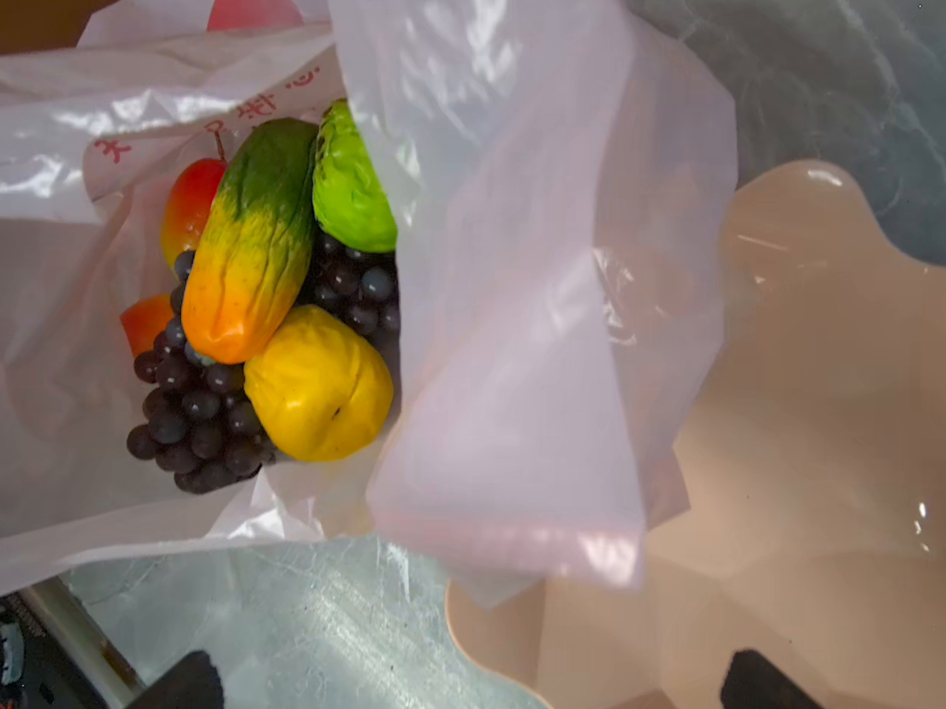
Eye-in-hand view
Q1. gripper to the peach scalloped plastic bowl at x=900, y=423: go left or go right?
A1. Right

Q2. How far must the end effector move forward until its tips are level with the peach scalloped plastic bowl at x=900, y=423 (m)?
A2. 0.130 m

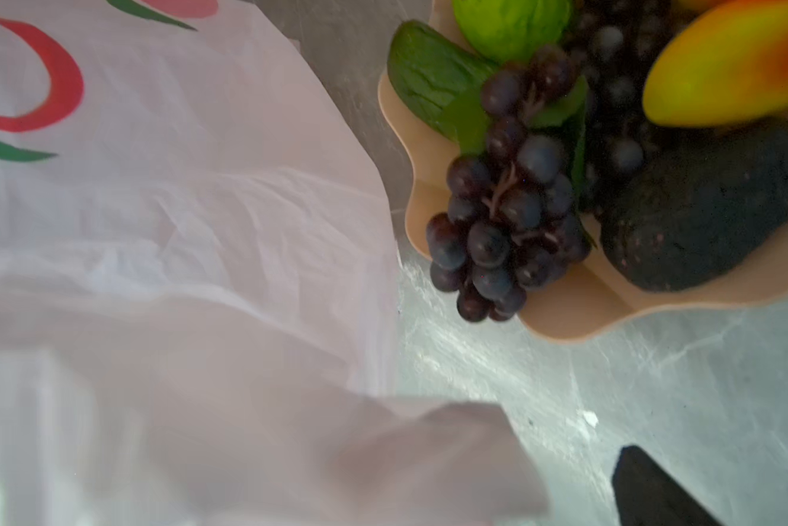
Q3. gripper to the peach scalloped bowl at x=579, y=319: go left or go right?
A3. Right

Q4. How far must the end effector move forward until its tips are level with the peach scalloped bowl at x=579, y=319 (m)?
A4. 0.103 m

